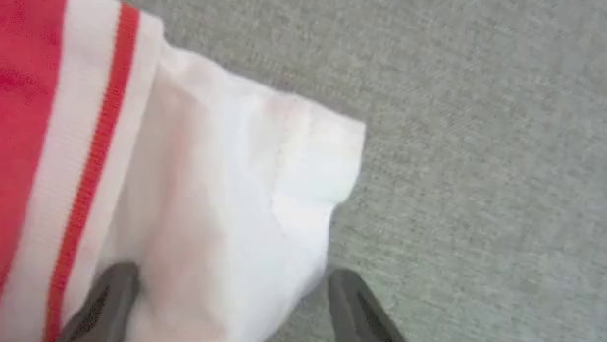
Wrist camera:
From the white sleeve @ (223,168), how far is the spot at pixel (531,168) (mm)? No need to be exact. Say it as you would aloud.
Seventy-six millimetres.

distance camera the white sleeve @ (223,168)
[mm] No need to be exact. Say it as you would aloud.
Eighty-nine millimetres.

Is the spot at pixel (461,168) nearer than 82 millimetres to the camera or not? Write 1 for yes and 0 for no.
0

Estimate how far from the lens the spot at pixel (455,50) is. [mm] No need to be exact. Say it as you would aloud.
One hundred twenty millimetres.

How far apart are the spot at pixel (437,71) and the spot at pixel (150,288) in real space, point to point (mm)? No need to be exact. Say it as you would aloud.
Seventy-nine millimetres.

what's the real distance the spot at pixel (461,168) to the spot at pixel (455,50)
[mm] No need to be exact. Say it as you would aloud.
Twenty-six millimetres.

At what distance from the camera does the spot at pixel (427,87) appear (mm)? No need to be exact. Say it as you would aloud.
One hundred sixteen millimetres.

